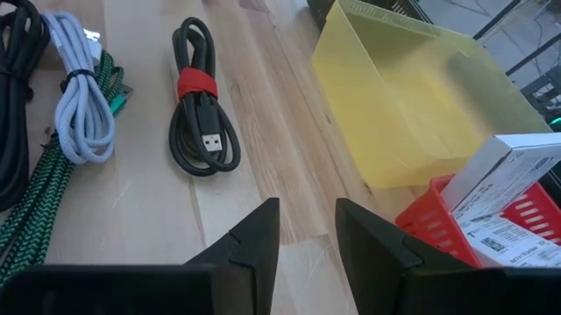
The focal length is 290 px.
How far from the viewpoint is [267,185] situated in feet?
0.692

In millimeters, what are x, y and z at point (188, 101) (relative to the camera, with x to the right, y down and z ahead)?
(-63, -39, 193)

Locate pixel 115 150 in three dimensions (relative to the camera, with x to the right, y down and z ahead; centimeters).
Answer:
(-10.4, -0.5, 17.7)

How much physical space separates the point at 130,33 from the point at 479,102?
43.4cm

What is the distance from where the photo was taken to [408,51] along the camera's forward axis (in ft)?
1.239

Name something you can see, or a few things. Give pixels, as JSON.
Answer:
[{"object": "red tie", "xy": [197, 82]}]

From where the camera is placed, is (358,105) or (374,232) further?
(358,105)

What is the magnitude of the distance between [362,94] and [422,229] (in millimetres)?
118

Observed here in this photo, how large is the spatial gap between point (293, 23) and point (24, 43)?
0.262 m

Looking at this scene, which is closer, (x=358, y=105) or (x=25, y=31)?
(x=25, y=31)

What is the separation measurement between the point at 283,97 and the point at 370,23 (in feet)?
0.465

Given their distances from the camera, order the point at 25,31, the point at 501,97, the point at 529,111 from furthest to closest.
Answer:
the point at 501,97, the point at 529,111, the point at 25,31

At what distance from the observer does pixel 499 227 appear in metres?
0.245

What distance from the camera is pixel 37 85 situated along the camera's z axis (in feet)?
0.587

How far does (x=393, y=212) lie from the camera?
0.248 m

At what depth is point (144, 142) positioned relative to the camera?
189 mm

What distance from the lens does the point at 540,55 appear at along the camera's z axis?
2678 millimetres

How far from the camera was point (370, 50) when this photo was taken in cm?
35.1
